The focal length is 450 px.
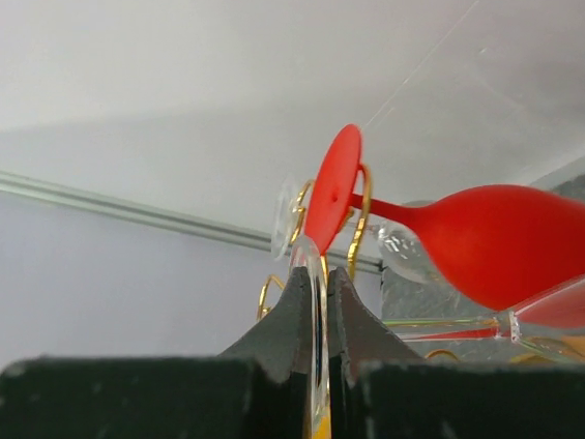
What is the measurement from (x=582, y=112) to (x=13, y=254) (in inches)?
34.07

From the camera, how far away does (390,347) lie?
3.21 inches

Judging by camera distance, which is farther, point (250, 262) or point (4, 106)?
point (250, 262)

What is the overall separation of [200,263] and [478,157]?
55.4cm

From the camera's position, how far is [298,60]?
0.447 metres

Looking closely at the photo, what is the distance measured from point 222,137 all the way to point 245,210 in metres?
0.241

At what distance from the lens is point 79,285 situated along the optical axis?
2.650 ft

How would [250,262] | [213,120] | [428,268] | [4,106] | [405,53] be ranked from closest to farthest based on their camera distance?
[428,268]
[405,53]
[213,120]
[4,106]
[250,262]

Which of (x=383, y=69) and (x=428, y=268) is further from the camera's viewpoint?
(x=383, y=69)

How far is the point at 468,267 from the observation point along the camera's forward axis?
0.777ft

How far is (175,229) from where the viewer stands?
2.873ft

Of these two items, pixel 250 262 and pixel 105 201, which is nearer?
pixel 105 201

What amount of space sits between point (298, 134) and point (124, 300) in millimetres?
473

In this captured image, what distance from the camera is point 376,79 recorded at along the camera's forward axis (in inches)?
17.86

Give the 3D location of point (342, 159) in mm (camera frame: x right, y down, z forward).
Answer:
(26, -31, 231)

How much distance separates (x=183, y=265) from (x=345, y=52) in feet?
1.871

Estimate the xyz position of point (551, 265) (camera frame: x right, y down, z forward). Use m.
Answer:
(0.136, 0.024, 0.224)

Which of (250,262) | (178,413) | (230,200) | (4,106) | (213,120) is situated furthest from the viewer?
(250,262)

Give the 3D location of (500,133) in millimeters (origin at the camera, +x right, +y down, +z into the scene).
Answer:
(241, -100, 500)

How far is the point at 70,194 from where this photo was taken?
0.828 metres

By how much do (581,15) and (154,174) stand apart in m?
0.605

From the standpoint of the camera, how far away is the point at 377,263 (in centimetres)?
97.4

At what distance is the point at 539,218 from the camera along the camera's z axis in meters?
0.228
